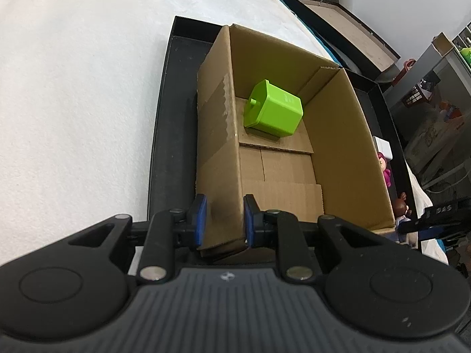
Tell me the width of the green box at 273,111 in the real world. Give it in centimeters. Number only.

6.3

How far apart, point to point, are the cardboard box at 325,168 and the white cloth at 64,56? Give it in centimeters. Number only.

36.2

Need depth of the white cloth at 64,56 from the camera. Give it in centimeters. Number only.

26.6

